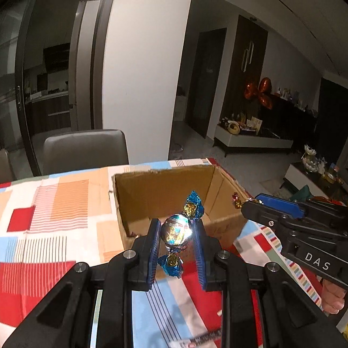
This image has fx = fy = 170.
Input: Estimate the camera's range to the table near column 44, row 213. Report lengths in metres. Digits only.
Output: 0.35
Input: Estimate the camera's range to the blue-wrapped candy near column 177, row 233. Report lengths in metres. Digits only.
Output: 0.11
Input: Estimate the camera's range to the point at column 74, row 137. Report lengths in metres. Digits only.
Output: 0.56
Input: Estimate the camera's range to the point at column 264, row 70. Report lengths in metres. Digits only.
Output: 2.10
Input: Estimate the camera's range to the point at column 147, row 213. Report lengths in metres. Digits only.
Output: 0.38
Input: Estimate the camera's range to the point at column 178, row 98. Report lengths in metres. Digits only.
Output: 3.22
